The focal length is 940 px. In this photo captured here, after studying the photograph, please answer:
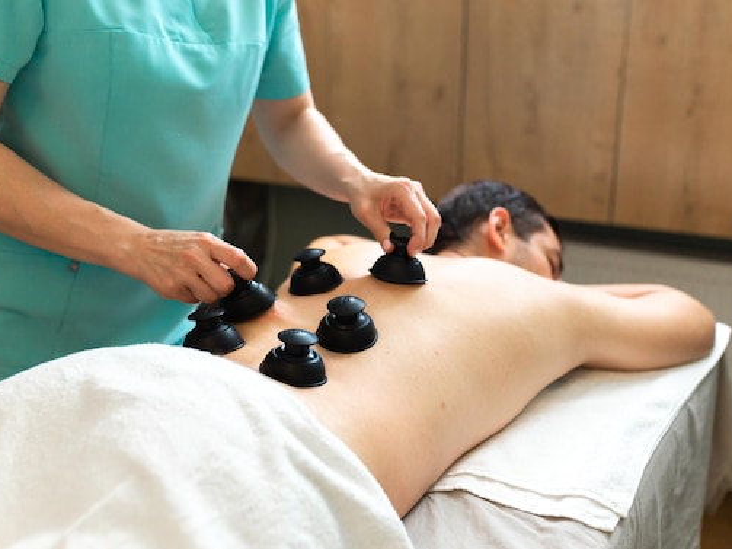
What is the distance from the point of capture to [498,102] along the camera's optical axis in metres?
2.35

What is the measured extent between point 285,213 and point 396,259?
1.66 meters

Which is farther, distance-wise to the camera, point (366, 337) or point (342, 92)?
point (342, 92)

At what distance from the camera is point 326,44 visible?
8.32 ft

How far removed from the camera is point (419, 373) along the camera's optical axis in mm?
1232

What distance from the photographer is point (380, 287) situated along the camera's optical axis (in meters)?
1.36

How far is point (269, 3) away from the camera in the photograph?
137 cm

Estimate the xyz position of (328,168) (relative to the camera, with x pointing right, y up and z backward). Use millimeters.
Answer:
(-60, 168, -1479)

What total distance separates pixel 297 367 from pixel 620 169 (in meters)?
1.39

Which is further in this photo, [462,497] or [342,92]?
[342,92]

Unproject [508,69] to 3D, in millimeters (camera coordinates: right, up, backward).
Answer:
(353, 507, -2319)

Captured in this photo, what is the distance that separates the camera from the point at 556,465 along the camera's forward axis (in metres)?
1.28

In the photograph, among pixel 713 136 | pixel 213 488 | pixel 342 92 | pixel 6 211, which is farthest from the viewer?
pixel 342 92

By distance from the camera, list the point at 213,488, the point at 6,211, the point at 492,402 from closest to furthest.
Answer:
the point at 213,488, the point at 6,211, the point at 492,402

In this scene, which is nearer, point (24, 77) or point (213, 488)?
point (213, 488)

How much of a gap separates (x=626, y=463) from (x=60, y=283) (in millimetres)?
813

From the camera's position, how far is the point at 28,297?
1259 millimetres

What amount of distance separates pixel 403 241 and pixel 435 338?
0.54ft

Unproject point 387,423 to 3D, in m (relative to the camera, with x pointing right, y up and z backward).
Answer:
(0.03, -0.18, -1.15)

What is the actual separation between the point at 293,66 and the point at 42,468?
81 centimetres

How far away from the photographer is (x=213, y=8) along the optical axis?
49.4 inches

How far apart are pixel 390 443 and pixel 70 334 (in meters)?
0.49

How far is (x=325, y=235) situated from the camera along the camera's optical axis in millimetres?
2949
